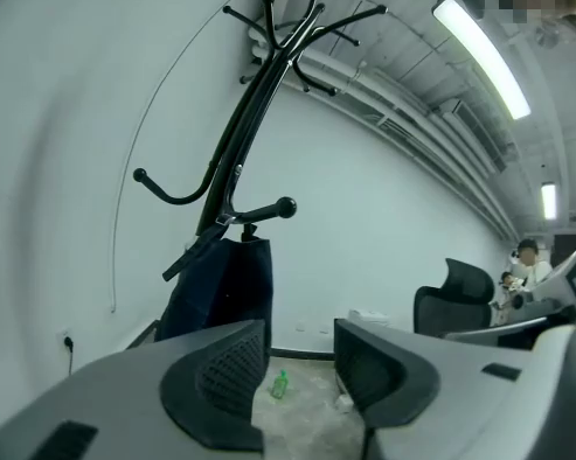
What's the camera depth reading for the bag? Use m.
The bag sits 0.16 metres from the camera.
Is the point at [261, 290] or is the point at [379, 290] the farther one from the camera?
Given the point at [261, 290] and the point at [379, 290], the farther one from the lens is the point at [379, 290].
